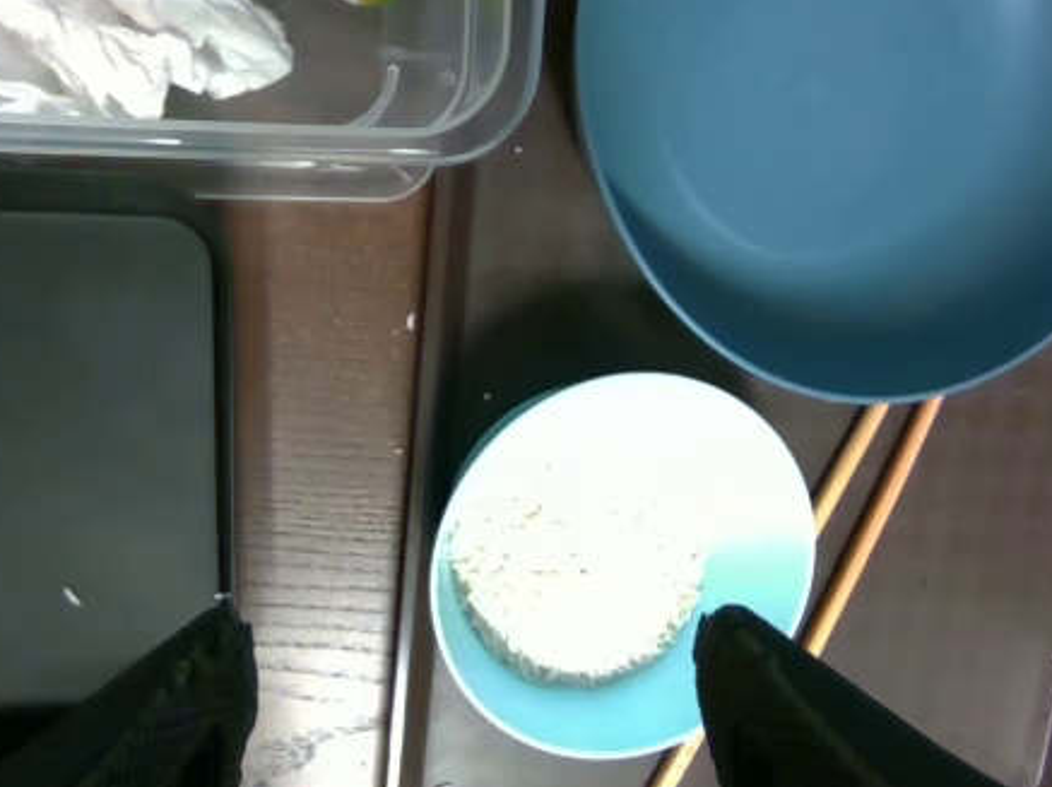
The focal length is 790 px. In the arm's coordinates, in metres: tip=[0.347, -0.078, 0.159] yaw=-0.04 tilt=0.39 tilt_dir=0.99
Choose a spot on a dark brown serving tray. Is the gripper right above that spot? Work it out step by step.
Dark brown serving tray: at (985, 626)
Where the gripper would land: (361, 411)
Gap right in the picture ≈ 0.254 m
Gap up in the picture ≈ -0.095 m
Picture right, in the arm's axes = (cos(yaw), sin(yaw)) = (cos(-0.04), sin(-0.04)) = (0.999, -0.040)
Picture up, in the arm's axes = (-sin(yaw), cos(yaw)) = (0.040, 0.999)
Move = gap right · picture right + gap up · picture up = 0.254 · (0.999, -0.040) + (-0.095) · (0.040, 0.999) = (0.250, -0.105) m
New position = tip + move = (0.347, -0.078) + (0.250, -0.105) = (0.597, -0.183) m
Length of the move = √(0.250² + (-0.105)²) = 0.271 m
Lined up (within 0.02 m)? 0.271 ≥ 0.02, so no
